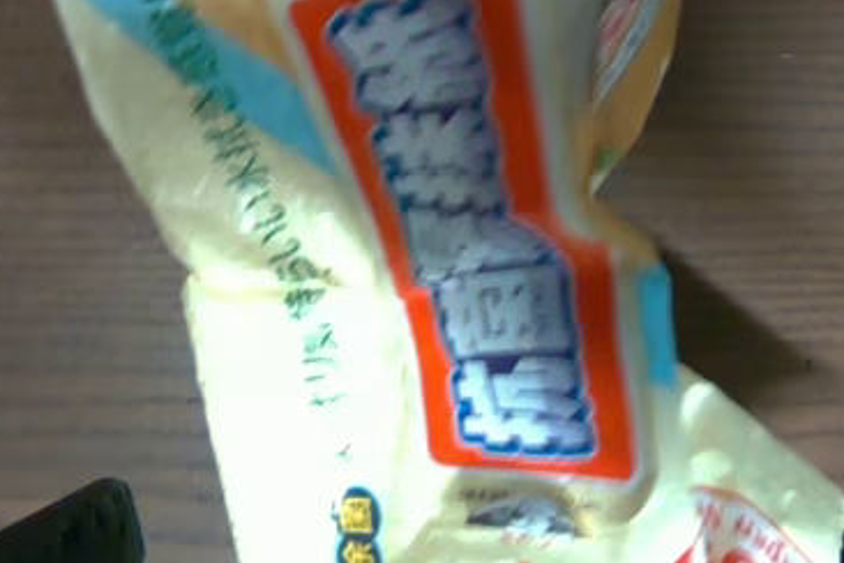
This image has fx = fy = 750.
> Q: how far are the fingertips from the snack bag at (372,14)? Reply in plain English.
Estimated at 70 millimetres.
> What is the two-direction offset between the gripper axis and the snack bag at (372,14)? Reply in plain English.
Move the gripper 15 millimetres left and 57 millimetres up.
